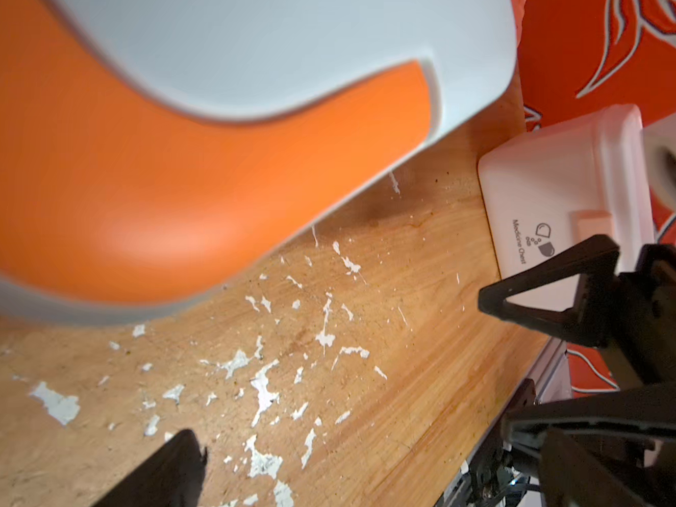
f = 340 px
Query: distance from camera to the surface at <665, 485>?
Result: 0.119 metres.
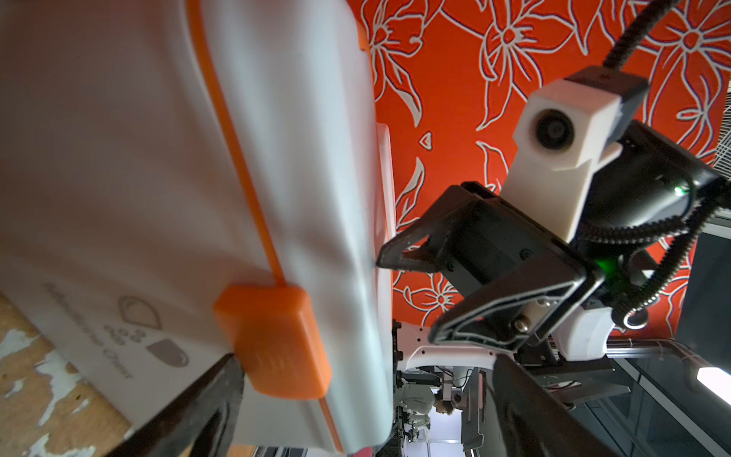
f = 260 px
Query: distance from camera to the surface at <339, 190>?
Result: 0.076 metres.
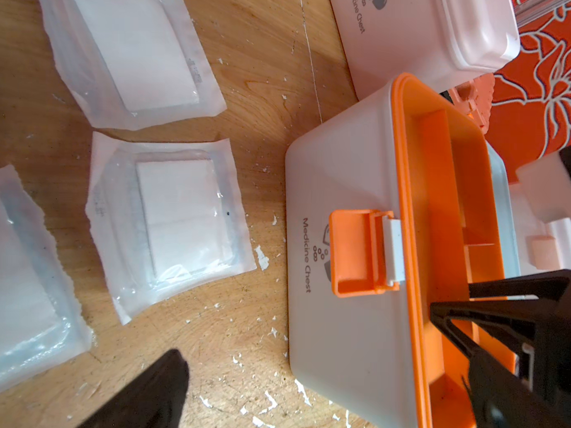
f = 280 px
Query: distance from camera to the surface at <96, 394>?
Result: 0.177 metres.
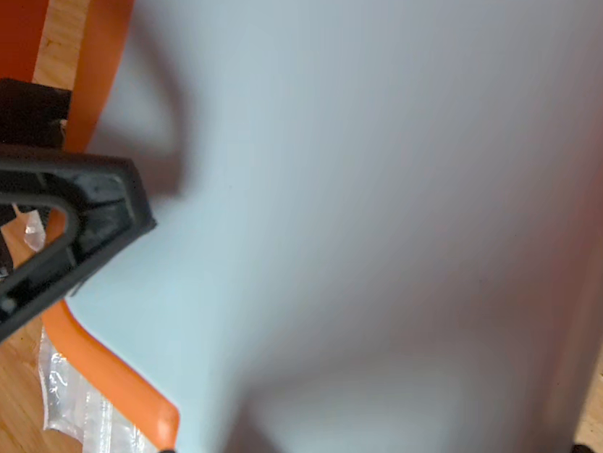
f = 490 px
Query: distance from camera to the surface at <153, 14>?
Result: 0.125 metres.
